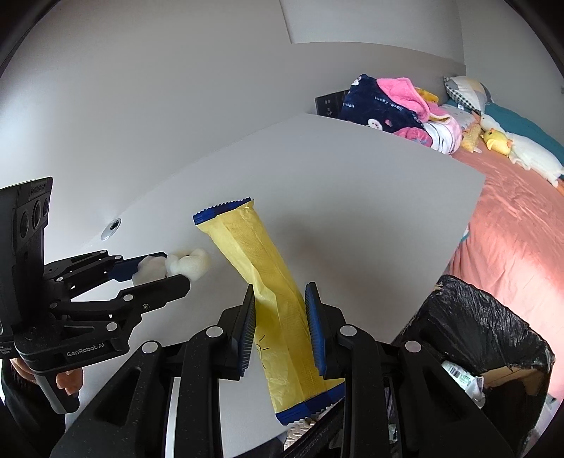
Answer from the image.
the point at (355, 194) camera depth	27 cm
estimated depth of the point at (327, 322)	8 cm
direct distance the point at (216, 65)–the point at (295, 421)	56 cm
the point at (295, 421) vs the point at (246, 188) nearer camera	the point at (295, 421)
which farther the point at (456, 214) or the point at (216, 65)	the point at (216, 65)
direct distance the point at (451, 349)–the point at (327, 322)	39 cm
